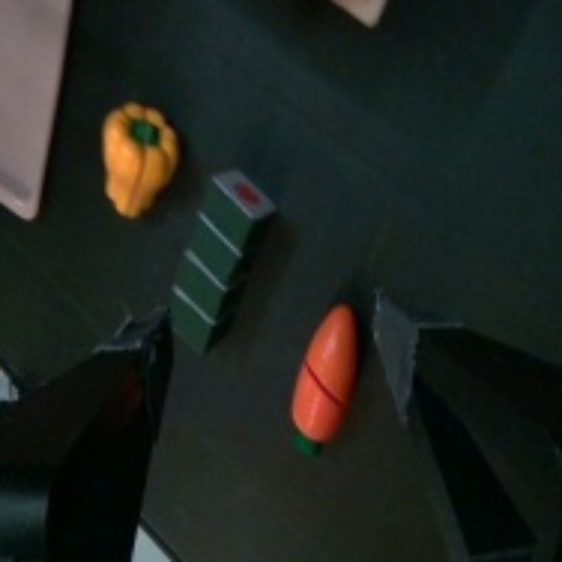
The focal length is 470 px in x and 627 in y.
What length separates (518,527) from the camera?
0.11m

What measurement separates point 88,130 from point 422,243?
26.4 cm

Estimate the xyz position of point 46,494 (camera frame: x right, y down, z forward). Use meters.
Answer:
(-0.035, 0.024, 0.068)

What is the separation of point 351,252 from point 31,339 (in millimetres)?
324

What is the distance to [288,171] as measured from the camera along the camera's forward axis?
0.994 ft

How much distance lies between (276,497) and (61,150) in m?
0.27

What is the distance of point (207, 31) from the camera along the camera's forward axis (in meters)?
0.31

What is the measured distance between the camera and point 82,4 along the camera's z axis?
0.35 metres

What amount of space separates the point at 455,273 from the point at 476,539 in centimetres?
18.1

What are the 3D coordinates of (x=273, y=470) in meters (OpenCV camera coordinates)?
(-0.006, 0.104, 0.346)

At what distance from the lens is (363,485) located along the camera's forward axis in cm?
31.9

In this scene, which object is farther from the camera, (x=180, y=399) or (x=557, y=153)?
(x=180, y=399)

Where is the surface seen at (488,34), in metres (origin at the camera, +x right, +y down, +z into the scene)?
(0.107, -0.095, 0.245)

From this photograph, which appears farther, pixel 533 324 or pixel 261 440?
pixel 261 440

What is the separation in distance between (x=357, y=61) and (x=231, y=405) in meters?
0.20

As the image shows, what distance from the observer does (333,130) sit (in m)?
0.29

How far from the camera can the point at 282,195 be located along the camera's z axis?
1.011 feet

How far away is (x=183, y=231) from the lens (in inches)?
13.55

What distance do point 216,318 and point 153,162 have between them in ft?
0.28

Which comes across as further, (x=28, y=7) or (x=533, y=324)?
(x=28, y=7)

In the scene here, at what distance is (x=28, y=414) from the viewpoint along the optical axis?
0.276 ft
